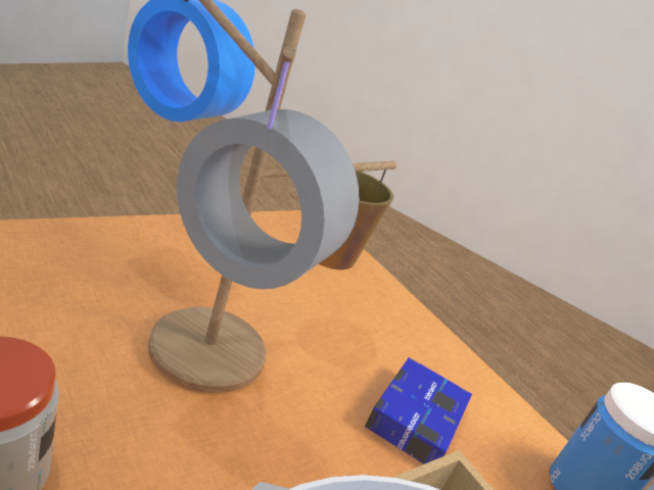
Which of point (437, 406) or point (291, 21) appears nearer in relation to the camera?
point (291, 21)

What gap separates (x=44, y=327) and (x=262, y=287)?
27.3 centimetres

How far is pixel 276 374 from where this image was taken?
0.56 metres

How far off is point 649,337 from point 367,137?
1.48 meters

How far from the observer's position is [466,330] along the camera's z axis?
2027 mm

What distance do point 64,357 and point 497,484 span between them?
0.40 meters

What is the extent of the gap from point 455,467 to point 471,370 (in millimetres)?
242

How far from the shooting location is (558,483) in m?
0.53

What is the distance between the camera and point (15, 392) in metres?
0.34

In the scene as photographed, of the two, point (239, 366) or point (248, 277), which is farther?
point (239, 366)

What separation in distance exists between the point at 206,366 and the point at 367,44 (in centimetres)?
234.8

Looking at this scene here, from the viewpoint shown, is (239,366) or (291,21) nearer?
(291,21)

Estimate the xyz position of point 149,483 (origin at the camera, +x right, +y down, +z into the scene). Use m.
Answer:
(-0.129, 0.174, 0.420)

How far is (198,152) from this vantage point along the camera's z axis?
34.8 centimetres

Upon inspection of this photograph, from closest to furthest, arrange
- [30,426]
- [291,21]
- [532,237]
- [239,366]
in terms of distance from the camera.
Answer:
[30,426] → [291,21] → [239,366] → [532,237]

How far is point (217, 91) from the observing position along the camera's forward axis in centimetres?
46.1

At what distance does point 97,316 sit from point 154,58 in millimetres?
247

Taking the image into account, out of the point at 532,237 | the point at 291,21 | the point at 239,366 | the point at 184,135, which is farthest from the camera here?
the point at 184,135

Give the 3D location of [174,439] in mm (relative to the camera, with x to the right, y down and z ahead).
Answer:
(-122, 155, 459)

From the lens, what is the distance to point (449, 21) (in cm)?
240.3

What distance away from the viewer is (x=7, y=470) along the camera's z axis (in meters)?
0.34

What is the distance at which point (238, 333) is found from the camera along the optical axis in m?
0.57

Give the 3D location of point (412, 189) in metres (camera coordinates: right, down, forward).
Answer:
(0.399, -0.261, 2.696)
